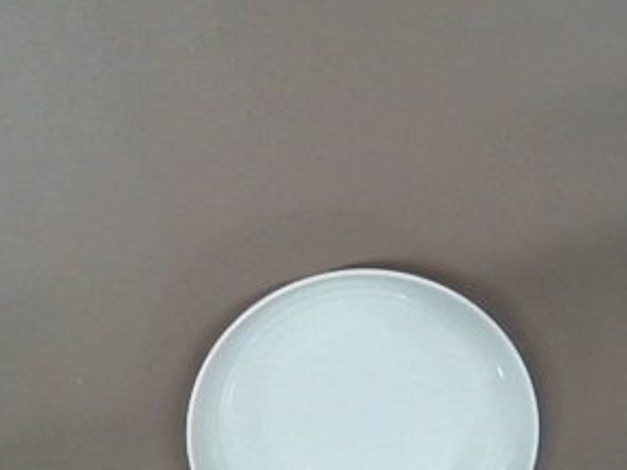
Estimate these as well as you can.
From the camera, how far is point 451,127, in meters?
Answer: Point 451,127 has a depth from the camera of 0.451m.
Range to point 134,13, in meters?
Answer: Looking through the camera, point 134,13 is about 0.443m away.
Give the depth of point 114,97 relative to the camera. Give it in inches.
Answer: In this image, the depth of point 114,97 is roughly 17.8in.
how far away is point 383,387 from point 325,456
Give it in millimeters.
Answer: The estimated distance from point 383,387 to point 325,456 is 55mm.
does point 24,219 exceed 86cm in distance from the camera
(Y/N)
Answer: N
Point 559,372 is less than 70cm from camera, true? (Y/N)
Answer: Y
